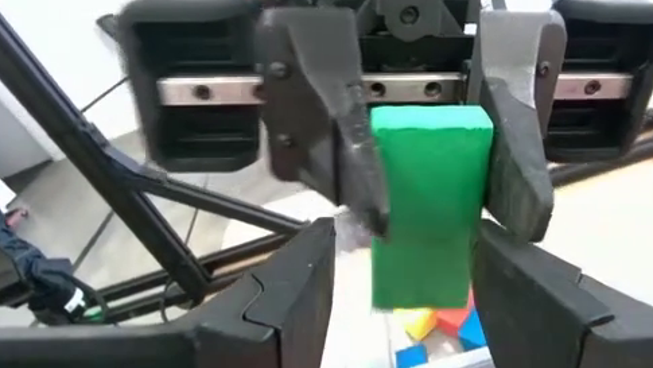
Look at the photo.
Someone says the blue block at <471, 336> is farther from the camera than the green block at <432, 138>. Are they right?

yes

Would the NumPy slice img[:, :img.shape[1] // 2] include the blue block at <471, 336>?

no

